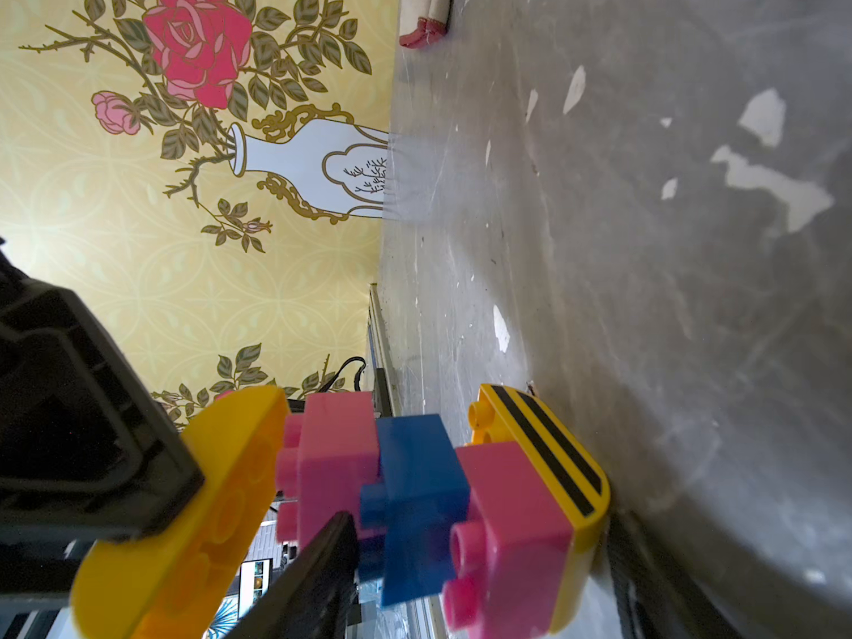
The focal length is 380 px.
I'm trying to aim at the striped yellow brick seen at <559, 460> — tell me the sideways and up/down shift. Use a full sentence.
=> Aiming the tool tip at the striped yellow brick seen at <559, 460> without moving forward requires 18 mm to the right and 19 mm up.
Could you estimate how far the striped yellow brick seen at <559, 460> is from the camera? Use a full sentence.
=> The camera sees the striped yellow brick seen at <559, 460> at a depth of 89 mm.
